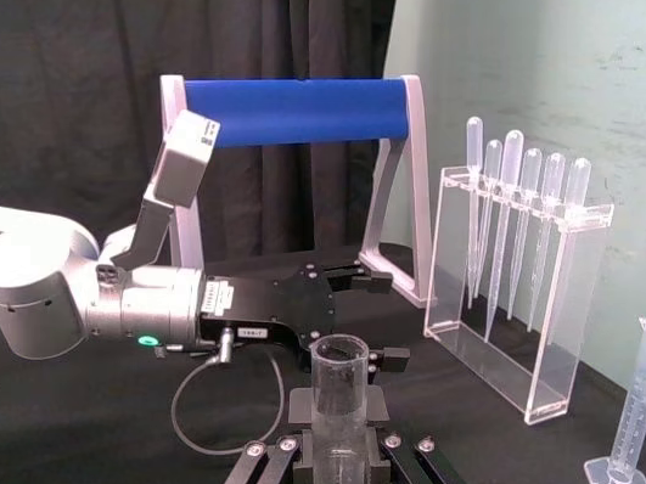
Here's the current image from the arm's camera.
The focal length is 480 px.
point (528, 375) compared to point (520, 128), nearer	point (528, 375)
point (449, 133) distance from lens (millimeters)	1120
spatial distance point (520, 128) to point (159, 445) (millimeters)	822
